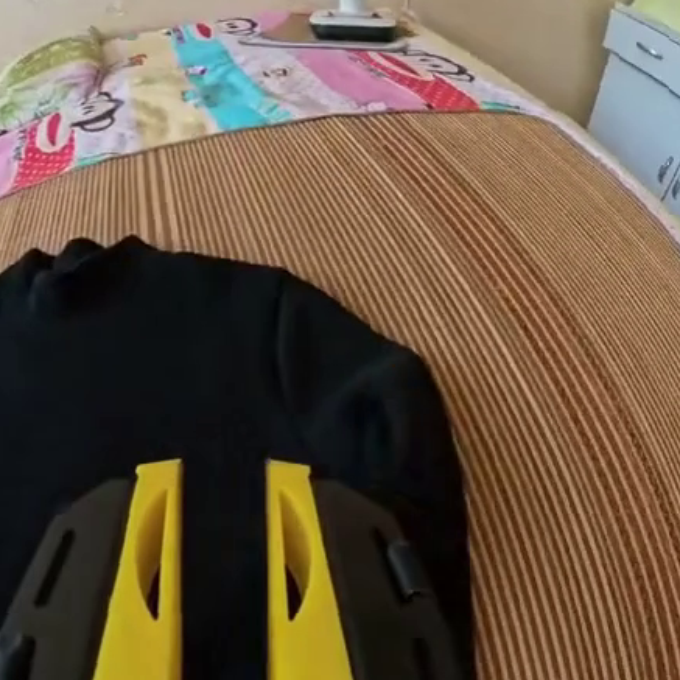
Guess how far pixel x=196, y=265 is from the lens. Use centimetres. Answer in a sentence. From the lens, pixel x=196, y=265 is about 36.4 cm away.
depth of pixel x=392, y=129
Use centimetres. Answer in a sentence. From the viewpoint of this photo, pixel x=392, y=129 is 60.1 cm away.
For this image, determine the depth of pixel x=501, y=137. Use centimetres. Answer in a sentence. The distance from the camera to pixel x=501, y=137 is 62.3 cm.
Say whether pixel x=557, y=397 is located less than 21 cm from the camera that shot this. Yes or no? no
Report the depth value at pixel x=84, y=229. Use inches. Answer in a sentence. From where the picture was taken, pixel x=84, y=229 is about 17.2 in away.
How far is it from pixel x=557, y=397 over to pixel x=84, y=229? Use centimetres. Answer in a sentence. The actual distance between pixel x=557, y=397 and pixel x=84, y=229 is close to 49.2 cm.
